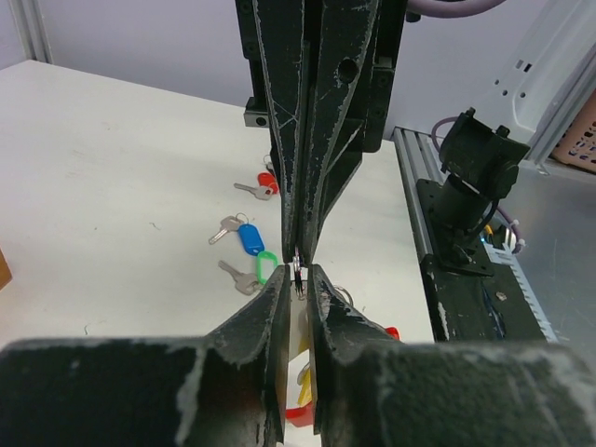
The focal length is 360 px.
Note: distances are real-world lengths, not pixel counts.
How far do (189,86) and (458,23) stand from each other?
0.52 meters

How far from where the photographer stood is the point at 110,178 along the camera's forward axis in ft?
1.47

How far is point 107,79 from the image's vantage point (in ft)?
2.20

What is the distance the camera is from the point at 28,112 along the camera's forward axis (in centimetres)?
53.4

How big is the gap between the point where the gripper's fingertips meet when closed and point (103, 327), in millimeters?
230

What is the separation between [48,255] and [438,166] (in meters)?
0.58

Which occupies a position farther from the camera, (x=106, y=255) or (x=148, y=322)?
(x=106, y=255)

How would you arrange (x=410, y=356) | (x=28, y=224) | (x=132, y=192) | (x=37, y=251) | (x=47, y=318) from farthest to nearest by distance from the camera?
1. (x=132, y=192)
2. (x=28, y=224)
3. (x=37, y=251)
4. (x=47, y=318)
5. (x=410, y=356)

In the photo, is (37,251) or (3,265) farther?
(37,251)

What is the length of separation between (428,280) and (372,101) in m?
0.29

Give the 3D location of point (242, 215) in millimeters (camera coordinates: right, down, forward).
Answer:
(-74, -9, 442)

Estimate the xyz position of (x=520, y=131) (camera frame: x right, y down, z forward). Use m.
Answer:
(0.232, -0.098, 0.386)

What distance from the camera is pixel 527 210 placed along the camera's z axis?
0.58 metres

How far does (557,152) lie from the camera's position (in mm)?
765

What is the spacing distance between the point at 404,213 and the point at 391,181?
83mm

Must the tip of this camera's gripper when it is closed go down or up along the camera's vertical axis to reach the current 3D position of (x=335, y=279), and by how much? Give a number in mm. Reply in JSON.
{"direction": "down", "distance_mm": 42}

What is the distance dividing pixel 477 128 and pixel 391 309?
8.87 inches

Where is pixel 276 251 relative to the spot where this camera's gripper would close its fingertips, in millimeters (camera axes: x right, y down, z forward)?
(-28, 13, 255)

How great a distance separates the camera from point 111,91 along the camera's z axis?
63.5 cm

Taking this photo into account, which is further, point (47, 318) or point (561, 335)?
point (561, 335)

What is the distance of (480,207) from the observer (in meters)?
0.45

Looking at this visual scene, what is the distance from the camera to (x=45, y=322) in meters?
0.29

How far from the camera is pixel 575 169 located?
2.486 ft

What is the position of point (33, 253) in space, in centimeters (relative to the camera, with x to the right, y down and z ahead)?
(-25.7, 2.9, 34.0)

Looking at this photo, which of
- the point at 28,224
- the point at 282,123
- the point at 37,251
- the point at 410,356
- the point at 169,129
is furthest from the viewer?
the point at 169,129

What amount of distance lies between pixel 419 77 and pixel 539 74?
0.35 m

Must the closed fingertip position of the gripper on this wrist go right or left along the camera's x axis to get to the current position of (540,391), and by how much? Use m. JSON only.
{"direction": "right", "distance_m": 0.022}
